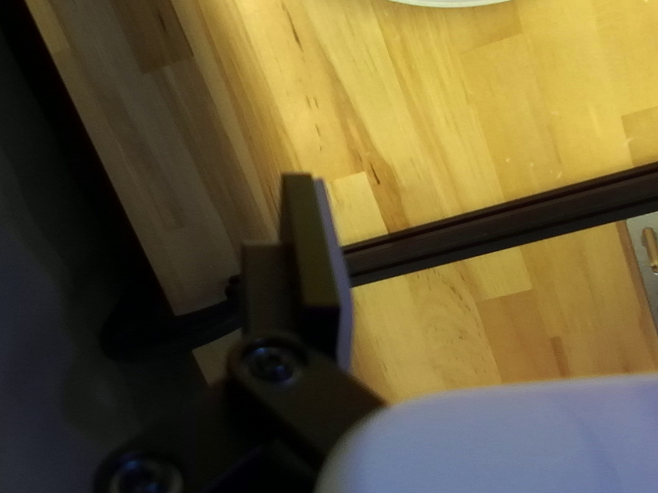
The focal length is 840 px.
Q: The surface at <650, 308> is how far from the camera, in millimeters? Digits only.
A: 526
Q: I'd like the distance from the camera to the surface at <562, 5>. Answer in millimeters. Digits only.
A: 453
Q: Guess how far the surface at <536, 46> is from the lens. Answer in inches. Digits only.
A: 18.2
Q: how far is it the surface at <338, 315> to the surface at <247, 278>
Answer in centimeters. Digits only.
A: 2.3
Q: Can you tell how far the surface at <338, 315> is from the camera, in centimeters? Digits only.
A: 11.1
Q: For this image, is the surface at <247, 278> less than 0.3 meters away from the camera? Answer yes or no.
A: yes
